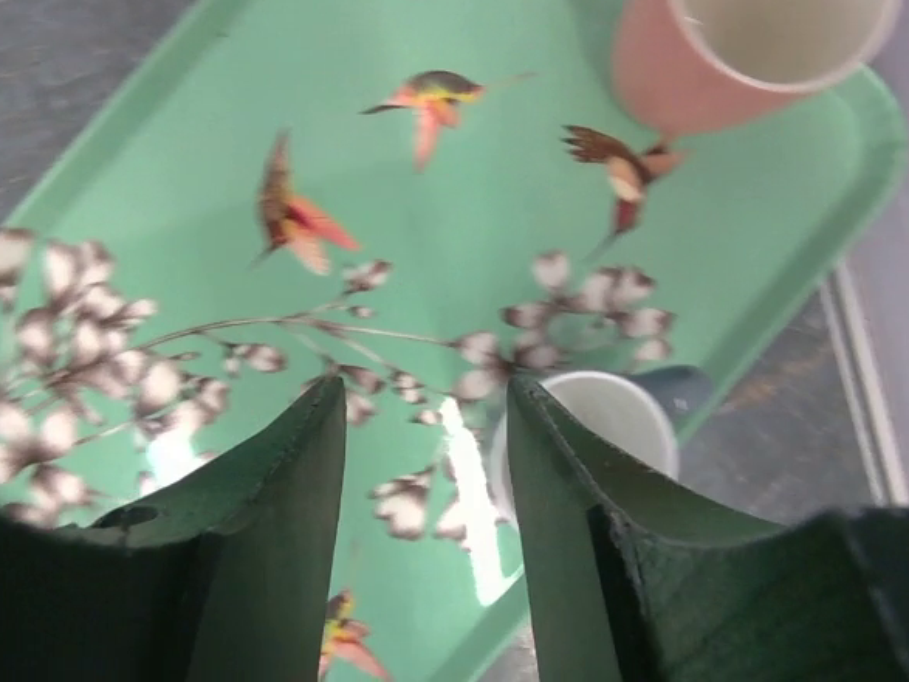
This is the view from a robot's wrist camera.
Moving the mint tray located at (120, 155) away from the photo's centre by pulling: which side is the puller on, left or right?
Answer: left
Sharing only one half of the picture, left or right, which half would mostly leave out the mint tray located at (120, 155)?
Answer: right
